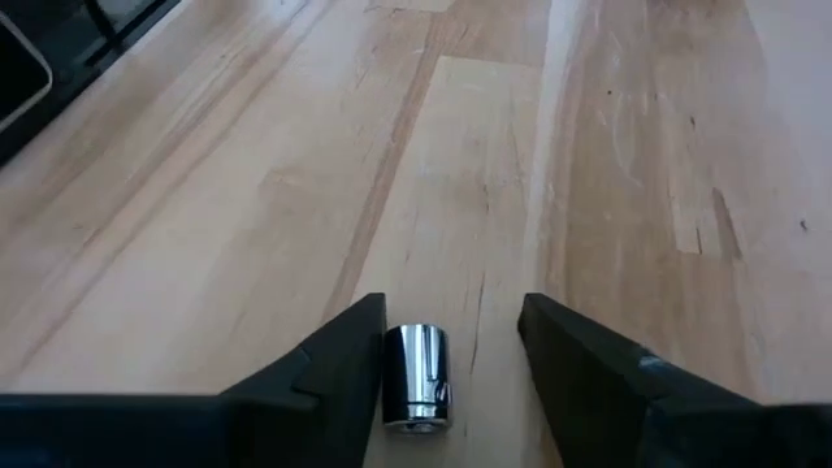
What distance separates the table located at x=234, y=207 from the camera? 0.094 meters
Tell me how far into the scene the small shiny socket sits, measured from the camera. 0.070 meters
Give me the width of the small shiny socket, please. 0.011 meters
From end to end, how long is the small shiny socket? 0.017 meters
